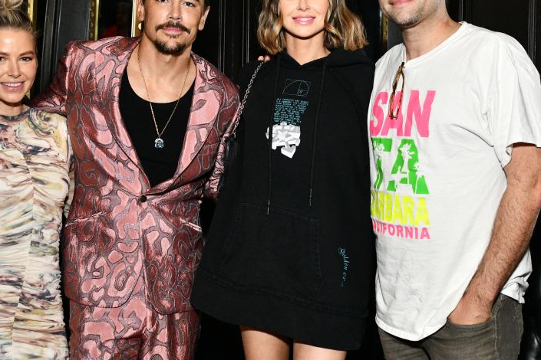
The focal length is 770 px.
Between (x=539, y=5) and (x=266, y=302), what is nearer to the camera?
(x=266, y=302)

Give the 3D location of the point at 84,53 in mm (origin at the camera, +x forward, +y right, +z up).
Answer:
(2424, -599, 408)

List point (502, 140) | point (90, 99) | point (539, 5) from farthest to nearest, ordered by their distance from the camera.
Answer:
point (539, 5)
point (90, 99)
point (502, 140)

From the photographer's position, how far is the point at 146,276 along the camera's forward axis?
233 centimetres

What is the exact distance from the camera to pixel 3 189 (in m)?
2.17

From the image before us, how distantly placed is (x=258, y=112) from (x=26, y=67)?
0.72 meters

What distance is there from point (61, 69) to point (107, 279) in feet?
2.30

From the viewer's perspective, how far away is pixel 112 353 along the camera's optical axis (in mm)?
2297

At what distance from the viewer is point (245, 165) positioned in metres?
2.35

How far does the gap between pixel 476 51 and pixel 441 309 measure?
70 centimetres

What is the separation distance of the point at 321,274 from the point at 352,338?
210 mm

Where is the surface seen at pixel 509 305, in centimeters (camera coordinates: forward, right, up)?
(214, 64, -34)

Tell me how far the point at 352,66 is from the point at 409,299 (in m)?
0.73

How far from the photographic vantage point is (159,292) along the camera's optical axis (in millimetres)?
2348

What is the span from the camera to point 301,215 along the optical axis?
2.24 meters

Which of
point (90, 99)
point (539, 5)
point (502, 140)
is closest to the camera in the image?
point (502, 140)

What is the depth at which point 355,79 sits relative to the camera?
7.80 feet

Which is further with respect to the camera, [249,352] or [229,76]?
[229,76]

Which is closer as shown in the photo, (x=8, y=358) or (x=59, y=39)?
(x=8, y=358)

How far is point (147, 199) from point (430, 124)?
87 cm

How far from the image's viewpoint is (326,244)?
2.22m

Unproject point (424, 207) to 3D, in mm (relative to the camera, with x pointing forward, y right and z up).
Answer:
(2093, 413, -74)

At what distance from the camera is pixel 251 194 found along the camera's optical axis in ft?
7.56
